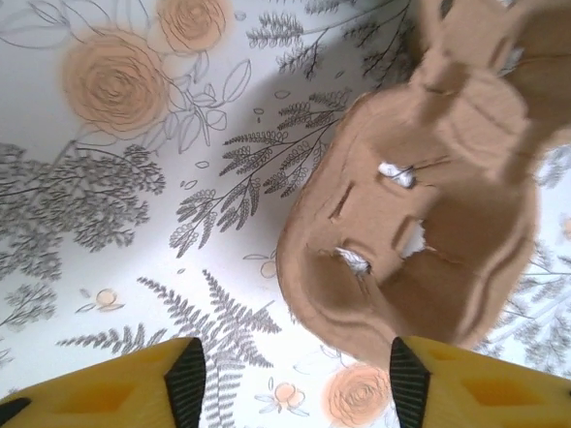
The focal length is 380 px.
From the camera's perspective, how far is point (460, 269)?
0.562ft

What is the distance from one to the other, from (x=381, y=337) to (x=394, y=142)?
83mm

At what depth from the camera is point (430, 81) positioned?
145 mm

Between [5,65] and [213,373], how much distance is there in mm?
158

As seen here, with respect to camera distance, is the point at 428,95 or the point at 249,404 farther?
the point at 249,404

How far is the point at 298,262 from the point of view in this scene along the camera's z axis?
0.457 feet

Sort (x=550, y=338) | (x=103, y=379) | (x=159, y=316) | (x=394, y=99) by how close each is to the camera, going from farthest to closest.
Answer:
(x=550, y=338)
(x=159, y=316)
(x=394, y=99)
(x=103, y=379)

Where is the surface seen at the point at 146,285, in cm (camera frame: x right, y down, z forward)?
(-6.2, 3.2, 17.0)

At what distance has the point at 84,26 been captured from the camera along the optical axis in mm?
149

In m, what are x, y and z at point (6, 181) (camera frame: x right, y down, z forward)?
(-0.111, -0.013, 0.151)

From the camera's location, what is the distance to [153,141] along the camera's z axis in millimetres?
162

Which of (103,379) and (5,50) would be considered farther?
(5,50)

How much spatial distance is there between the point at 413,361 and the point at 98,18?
0.165m

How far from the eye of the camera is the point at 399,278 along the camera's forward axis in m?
0.195

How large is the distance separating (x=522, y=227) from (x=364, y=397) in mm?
122

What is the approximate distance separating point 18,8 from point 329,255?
0.532 feet

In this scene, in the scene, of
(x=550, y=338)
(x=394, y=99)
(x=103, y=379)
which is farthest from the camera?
(x=550, y=338)

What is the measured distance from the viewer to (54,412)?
60mm

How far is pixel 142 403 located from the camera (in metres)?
0.062

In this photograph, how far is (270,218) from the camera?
0.179 metres

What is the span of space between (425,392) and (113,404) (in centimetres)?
6.0

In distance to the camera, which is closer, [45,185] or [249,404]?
[45,185]

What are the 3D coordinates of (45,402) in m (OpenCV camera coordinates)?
(-0.040, 0.032, 0.063)
